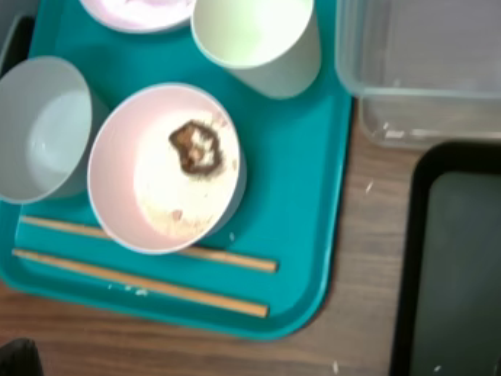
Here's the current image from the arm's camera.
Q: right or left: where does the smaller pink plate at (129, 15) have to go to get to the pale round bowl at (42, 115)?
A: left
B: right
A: A: left
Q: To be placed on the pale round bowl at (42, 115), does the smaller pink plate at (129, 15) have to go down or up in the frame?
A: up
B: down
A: B: down
